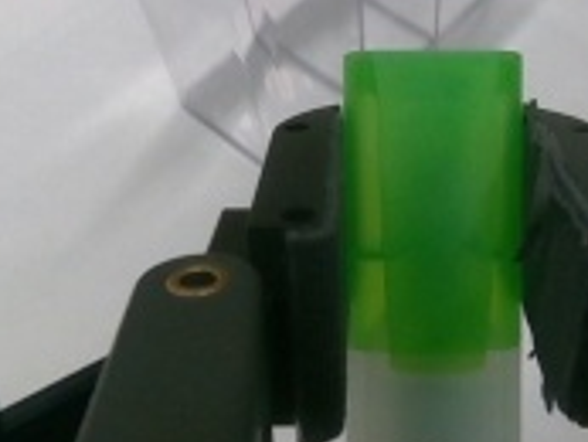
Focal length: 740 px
Question: what is distance of point x=491, y=185 to the camera
In inches, please. Digits only.
Answer: 3.4

Question: Is the separation between point x=501, y=270 and the camera under 1.8 in? (yes/no)
Answer: no

Question: Guess how far point x=416, y=236 is from the lens. In inches, please. Digits only.
Answer: 3.4

Question: How far are point x=501, y=270 and point x=416, y=236 from each other in inches? Digits only.
Answer: 0.5

Question: Please report the distance between the lens and point x=569, y=440. In inches, please. Digits only.
Answer: 8.0

Question: From the camera, how far is point x=79, y=195 in inches? Digits only.
Answer: 10.7

Question: For this image, determine the depth of point x=49, y=28. In inches, please. Digits only.
Answer: 12.5

